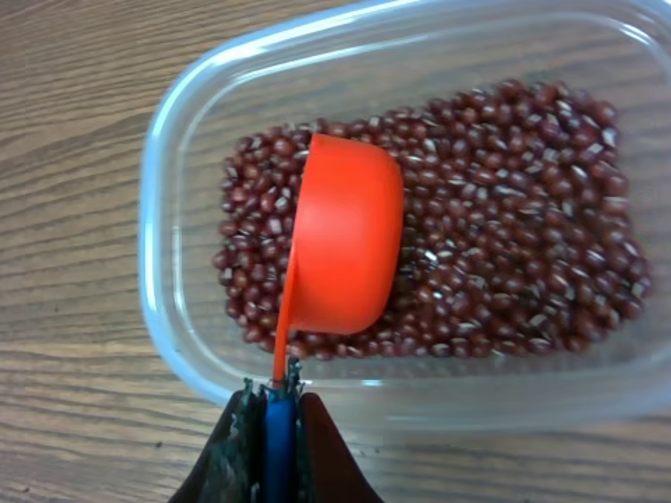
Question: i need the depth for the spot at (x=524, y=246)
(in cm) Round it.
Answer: Around 16 centimetres.

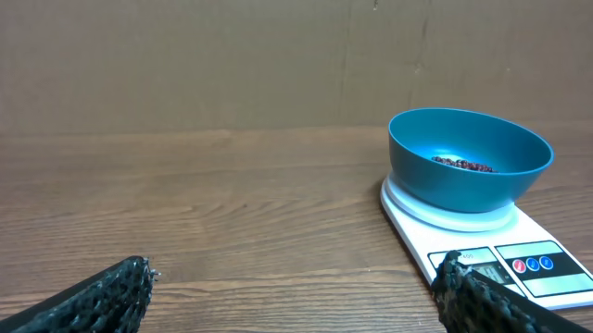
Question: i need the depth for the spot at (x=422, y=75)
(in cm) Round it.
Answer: Around 59 centimetres.

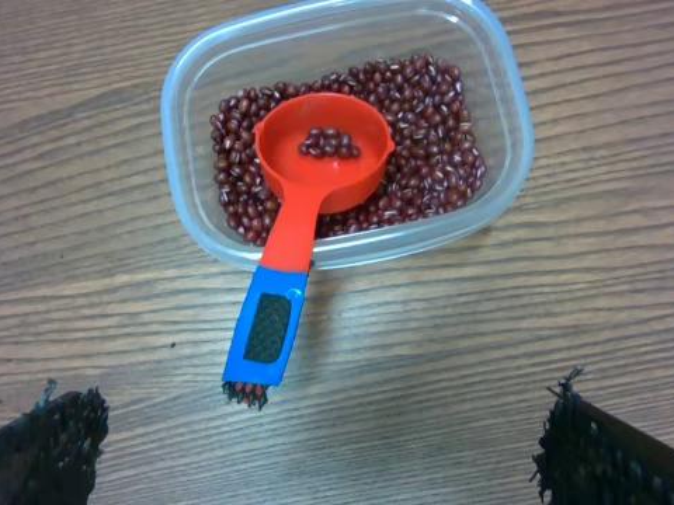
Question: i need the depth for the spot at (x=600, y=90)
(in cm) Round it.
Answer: Around 27 centimetres.

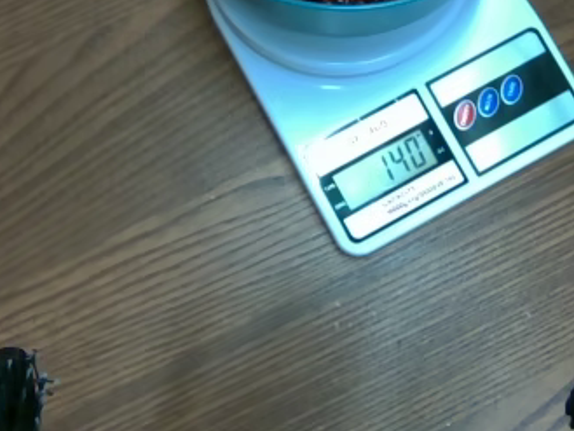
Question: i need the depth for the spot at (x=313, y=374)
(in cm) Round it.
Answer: Around 29 centimetres.

